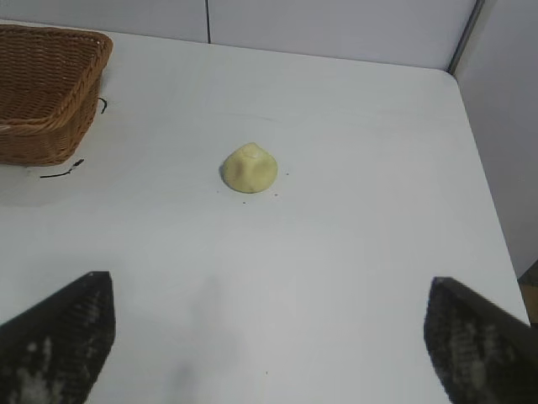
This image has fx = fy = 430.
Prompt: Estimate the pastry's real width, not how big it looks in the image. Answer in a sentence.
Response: A grasp on the pastry requires a jaw opening of about 5.7 cm.

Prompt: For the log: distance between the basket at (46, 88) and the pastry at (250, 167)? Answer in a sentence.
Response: The Euclidean distance from the basket to the pastry measures 32.2 cm.

